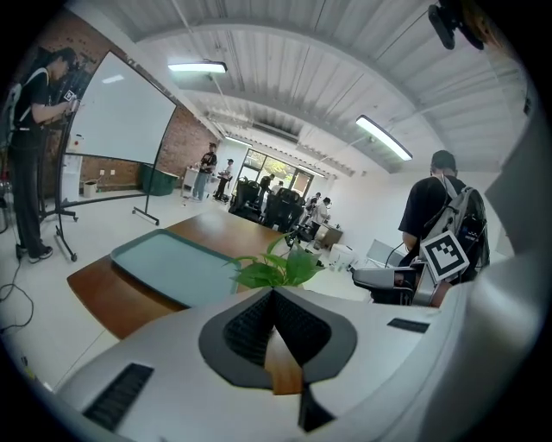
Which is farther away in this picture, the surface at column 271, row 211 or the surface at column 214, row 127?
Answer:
surface at column 214, row 127
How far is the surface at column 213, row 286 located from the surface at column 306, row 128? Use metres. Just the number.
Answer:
3.84
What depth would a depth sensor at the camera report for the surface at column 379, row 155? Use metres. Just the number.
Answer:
2.55
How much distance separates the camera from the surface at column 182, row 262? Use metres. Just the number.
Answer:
0.34
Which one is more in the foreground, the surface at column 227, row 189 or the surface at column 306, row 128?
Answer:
surface at column 306, row 128
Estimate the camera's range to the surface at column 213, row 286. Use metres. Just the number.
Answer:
0.32
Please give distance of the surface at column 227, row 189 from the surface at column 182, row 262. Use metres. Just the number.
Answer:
4.58
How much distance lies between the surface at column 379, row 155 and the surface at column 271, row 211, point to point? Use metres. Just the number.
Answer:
3.18
